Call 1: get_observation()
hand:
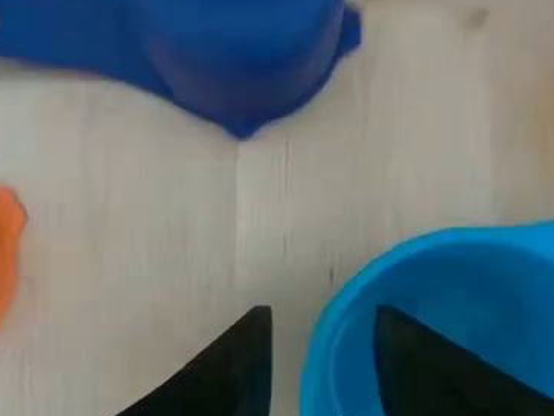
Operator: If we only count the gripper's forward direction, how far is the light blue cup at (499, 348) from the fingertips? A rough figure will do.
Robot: about 3 centimetres
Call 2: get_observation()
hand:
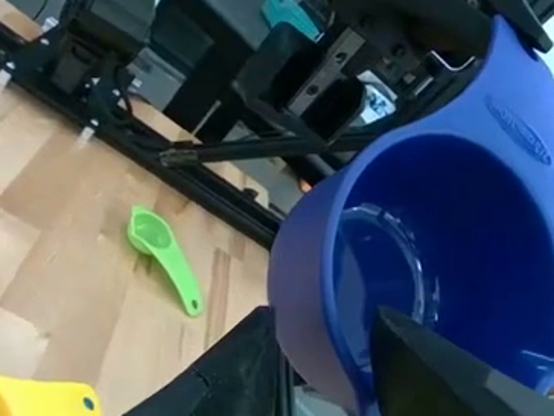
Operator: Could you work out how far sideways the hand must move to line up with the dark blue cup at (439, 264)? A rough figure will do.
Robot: 4 centimetres to the right
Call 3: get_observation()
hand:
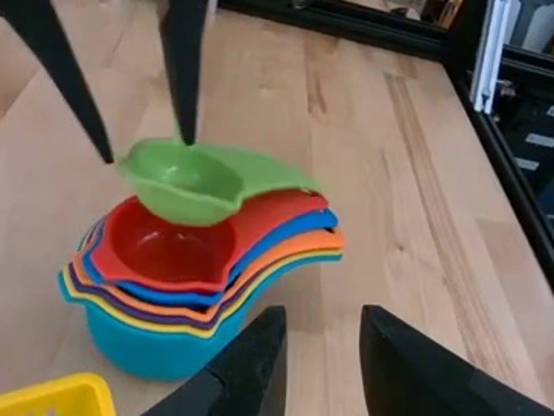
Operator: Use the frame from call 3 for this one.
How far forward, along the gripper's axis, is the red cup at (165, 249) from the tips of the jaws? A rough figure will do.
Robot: about 13 centimetres
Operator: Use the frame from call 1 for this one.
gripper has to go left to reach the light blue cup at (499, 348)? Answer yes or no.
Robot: no
